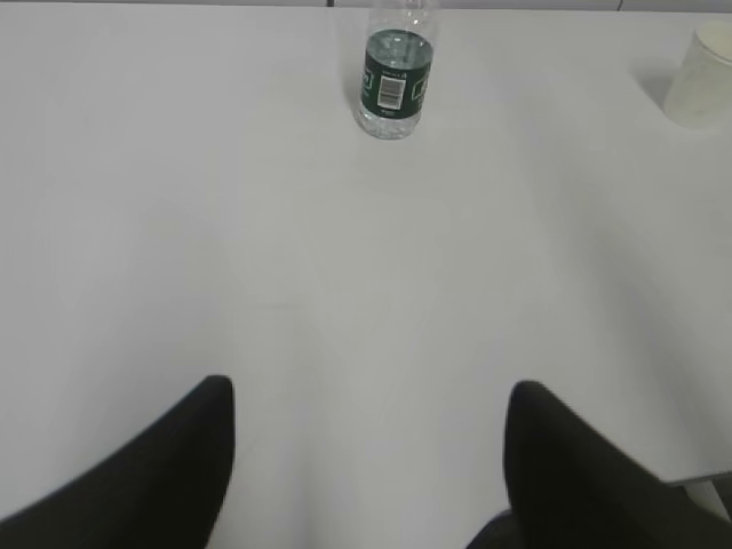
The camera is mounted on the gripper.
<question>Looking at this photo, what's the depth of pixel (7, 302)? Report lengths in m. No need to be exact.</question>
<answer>Approx. 0.39 m.</answer>
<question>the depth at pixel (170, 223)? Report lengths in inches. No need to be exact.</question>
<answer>Approx. 18 in.</answer>
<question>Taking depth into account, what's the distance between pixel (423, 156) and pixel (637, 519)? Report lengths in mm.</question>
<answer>Approx. 473 mm.</answer>
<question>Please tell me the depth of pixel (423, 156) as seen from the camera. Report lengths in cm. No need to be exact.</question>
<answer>Approx. 53 cm.</answer>
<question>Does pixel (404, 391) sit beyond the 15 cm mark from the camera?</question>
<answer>Yes.</answer>
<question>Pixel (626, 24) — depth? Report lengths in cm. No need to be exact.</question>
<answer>Approx. 72 cm.</answer>
